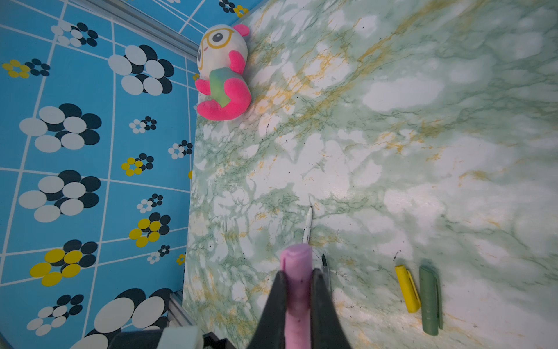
The depth of the spot at 496,252 is 17.1 centimeters.
Looking at the pink pen cap @ 296,262 and the spot at 503,121, the camera sits closer to the pink pen cap @ 296,262.
The depth of the spot at 497,224 is 17.2 centimeters.
Along the camera's viewing axis, the spot at 384,106 is 24.1 centimeters out.
